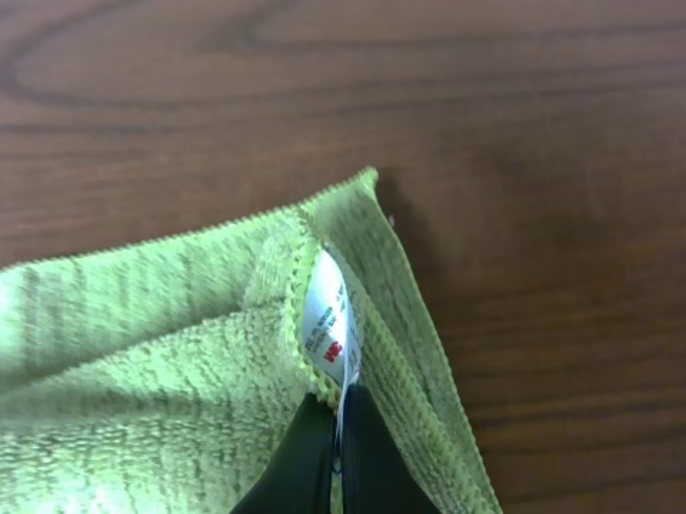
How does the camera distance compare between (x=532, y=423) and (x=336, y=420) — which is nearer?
(x=336, y=420)

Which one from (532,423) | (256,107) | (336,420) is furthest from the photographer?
(256,107)

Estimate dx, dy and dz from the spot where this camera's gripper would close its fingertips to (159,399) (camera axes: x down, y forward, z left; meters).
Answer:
(0.000, 0.016, 0.042)

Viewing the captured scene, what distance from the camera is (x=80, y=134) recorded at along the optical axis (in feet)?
0.597

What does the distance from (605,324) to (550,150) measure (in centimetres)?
6.1

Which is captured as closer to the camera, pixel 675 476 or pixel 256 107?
pixel 675 476

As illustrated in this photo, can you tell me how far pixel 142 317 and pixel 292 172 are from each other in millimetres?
71

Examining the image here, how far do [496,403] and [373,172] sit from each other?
8.3cm

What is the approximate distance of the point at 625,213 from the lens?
0.489 feet

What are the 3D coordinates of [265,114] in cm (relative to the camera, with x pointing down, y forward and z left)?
(-5.5, 17.7, 3.0)

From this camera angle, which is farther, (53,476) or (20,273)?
(20,273)

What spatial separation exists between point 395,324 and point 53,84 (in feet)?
0.590

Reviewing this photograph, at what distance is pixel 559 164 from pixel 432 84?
0.180ft

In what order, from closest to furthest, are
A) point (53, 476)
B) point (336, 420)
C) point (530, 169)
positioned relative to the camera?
1. point (336, 420)
2. point (53, 476)
3. point (530, 169)

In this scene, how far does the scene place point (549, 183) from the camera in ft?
0.510

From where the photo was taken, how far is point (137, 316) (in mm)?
130

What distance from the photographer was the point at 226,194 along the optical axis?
16.5 cm

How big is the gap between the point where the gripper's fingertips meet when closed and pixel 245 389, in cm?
2.6

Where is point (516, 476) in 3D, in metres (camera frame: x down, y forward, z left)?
(0.059, 0.124, -0.046)

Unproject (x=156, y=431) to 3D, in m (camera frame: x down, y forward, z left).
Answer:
(0.040, 0.106, 0.043)

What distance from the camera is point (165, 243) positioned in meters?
0.149

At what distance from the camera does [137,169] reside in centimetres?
17.3

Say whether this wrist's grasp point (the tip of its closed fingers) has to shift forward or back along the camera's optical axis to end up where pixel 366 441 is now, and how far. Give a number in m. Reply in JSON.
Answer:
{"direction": "back", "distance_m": 0.025}

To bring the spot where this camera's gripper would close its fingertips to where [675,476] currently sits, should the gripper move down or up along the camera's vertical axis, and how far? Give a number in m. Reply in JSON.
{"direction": "down", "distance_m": 0.023}

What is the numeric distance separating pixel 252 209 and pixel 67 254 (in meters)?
0.068

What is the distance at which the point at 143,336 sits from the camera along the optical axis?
0.418 feet

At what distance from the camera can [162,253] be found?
0.475 ft
